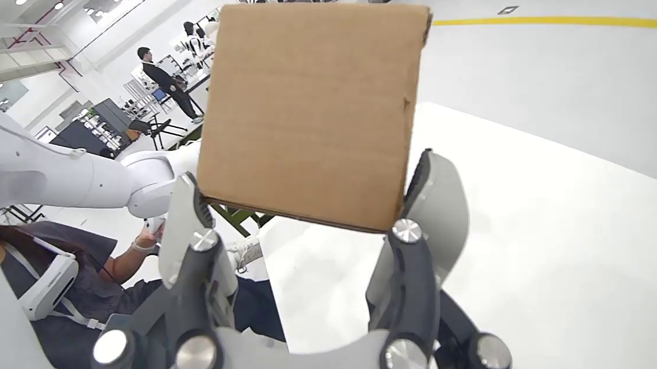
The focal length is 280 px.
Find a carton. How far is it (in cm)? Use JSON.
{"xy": [310, 110], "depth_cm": 9.9}
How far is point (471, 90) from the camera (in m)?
1.626
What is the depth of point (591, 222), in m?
0.353
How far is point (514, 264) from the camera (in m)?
0.379
